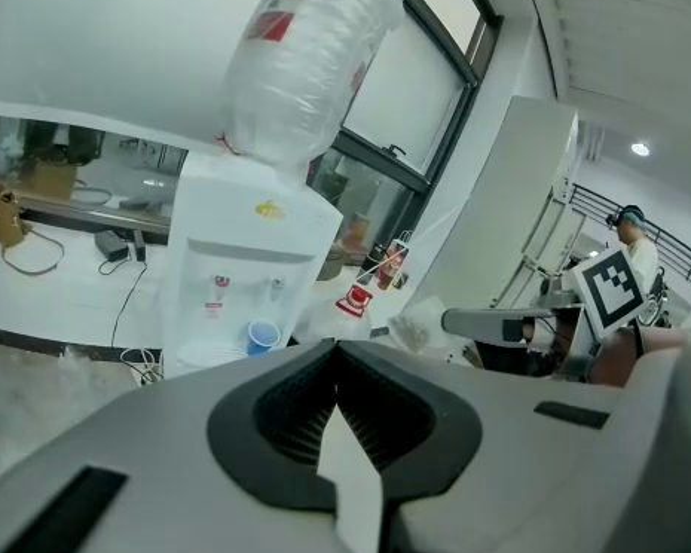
How far from the camera would you say the cup at x=260, y=336 is? Say it as you would aloud.
Twenty inches.
Who is nearer to the camera, the point at x=324, y=107 or the point at x=488, y=229?
The point at x=324, y=107.
Find which of the point at x=299, y=88 and the point at x=346, y=147 lies farther from the camera.
The point at x=346, y=147.
If you measured straight from the point at x=299, y=88 to the cup at x=260, y=336 with a ruler, what would you get? Say it as you would aloud.
Twenty-one inches.
How long would a straight line from the point at x=520, y=238 to the point at x=346, y=147 be? Say it as you would aloud.
Forty-two inches.
i need the depth for the point at x=486, y=189
Say it as you would aloud.
Forty-seven inches.
between the point at x=520, y=238 and the point at x=177, y=208 which is further from camera
The point at x=520, y=238.
